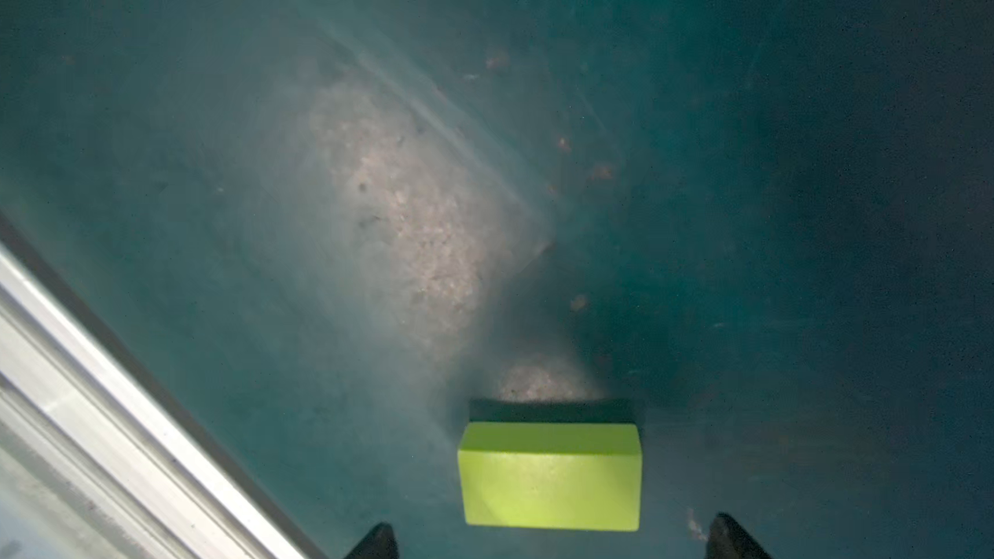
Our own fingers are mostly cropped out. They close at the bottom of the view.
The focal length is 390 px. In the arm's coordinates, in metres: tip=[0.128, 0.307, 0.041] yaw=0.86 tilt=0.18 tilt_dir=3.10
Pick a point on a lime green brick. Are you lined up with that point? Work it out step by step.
Lime green brick: pixel (550, 478)
Spot straight below the gripper: (543, 491)
Offset right in the picture ≈ 0.002 m
Offset up in the picture ≈ 0.004 m
Picture right, in the arm's axes = (cos(yaw), sin(yaw)) = (cos(0.86), sin(0.86)) = (0.652, 0.758)
Picture up, in the arm's axes = (-sin(yaw), cos(yaw)) = (-0.758, 0.652)
Move = offset right × picture right + offset up × picture up = 0.002 × (0.652, 0.758) + 0.004 × (-0.758, 0.652) = (-0.002, 0.004) m
Target = tip + move = (0.128, 0.307) + (-0.002, 0.004) = (0.126, 0.311) m
Distance to move = √((-0.002)² + 0.004²) = 0.004 m
Lined up (within 0.02 m)? 0.004 < 0.02, so yes
